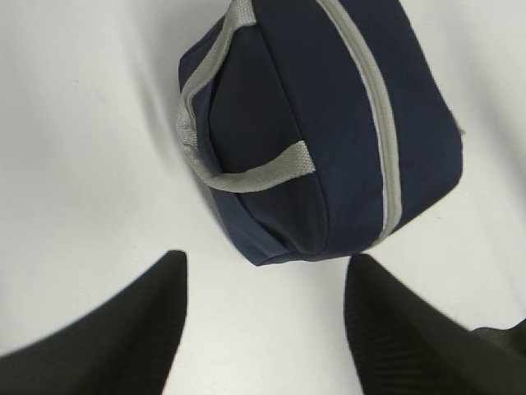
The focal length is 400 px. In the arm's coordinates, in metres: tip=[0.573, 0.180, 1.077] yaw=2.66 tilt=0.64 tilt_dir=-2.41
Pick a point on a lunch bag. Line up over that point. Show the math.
Lunch bag: at (329, 123)
Going straight down, the gripper lands at: (190, 279)
Gap right in the picture ~ 0.064 m
Gap up in the picture ~ 0.096 m
Picture right, in the arm's axes = (cos(yaw), sin(yaw)) = (cos(2.66), sin(2.66)) = (-0.886, 0.463)
Picture up, in the arm's axes = (-sin(yaw), cos(yaw)) = (-0.463, -0.886)
Move = gap right * picture right + gap up * picture up = 0.064 * (-0.886, 0.463) + 0.096 * (-0.463, -0.886) = (-0.101, -0.055) m
New position = tip + move = (0.573, 0.180) + (-0.101, -0.055) = (0.472, 0.125) m
Distance to move = sqrt((-0.101)**2 + (-0.055)**2) = 0.115 m
Lined up before moving (within 0.02 m)? 0.115 >= 0.02, so no
